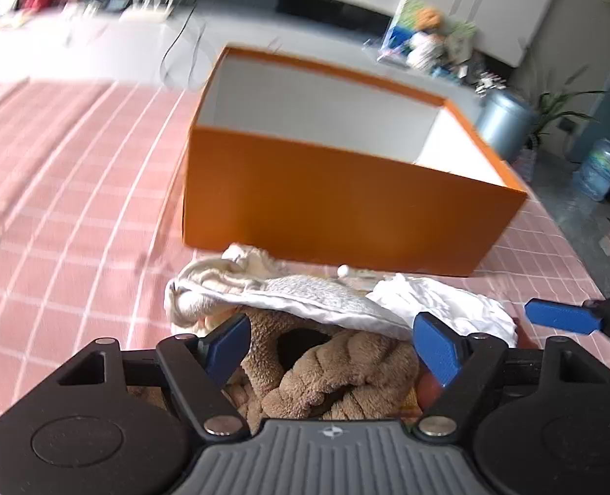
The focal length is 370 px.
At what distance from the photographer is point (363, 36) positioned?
1.456 meters

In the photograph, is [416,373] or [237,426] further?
[416,373]

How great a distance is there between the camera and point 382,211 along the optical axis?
11.16 inches

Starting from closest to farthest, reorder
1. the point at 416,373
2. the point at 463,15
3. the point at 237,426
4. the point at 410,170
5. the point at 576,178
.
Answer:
the point at 237,426 → the point at 416,373 → the point at 410,170 → the point at 463,15 → the point at 576,178

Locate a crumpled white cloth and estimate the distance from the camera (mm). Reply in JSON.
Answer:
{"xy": [448, 302], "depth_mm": 242}

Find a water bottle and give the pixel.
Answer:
[602, 168]

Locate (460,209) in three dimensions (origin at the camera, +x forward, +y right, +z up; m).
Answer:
(0.289, 0.131, 0.032)

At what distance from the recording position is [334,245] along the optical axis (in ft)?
1.009

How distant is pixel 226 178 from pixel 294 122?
22.5 cm

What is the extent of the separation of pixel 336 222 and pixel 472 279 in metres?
0.177

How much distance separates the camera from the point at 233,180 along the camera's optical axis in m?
0.252

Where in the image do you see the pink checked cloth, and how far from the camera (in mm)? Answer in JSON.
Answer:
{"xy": [37, 224], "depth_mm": 261}

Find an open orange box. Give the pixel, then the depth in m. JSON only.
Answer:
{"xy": [345, 209], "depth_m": 0.280}

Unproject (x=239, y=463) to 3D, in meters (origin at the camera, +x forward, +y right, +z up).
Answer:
(0.054, -0.012, -0.037)

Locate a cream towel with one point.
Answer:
(291,292)

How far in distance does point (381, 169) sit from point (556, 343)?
0.631ft

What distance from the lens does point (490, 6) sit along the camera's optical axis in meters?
1.301

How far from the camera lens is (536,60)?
4.964ft

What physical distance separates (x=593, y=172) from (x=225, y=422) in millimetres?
2694

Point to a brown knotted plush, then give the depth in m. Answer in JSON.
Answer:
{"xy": [330, 371], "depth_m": 0.178}

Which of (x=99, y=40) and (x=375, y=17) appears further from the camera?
(x=375, y=17)

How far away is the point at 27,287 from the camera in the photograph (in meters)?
0.221

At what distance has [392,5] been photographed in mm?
1332
